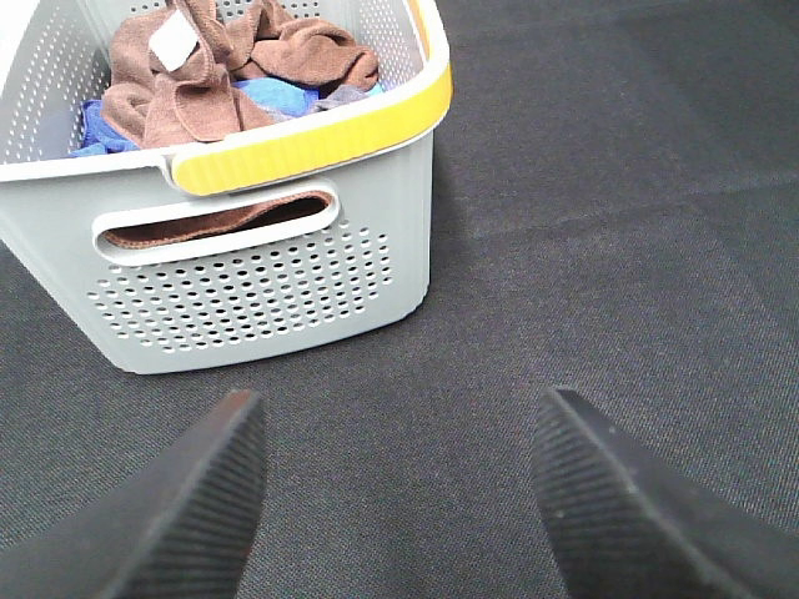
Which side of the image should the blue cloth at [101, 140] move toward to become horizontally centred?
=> Right
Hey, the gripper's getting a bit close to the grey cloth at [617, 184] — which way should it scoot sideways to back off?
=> Left
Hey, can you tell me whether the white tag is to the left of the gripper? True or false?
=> True
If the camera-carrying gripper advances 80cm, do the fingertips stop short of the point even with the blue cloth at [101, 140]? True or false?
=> False
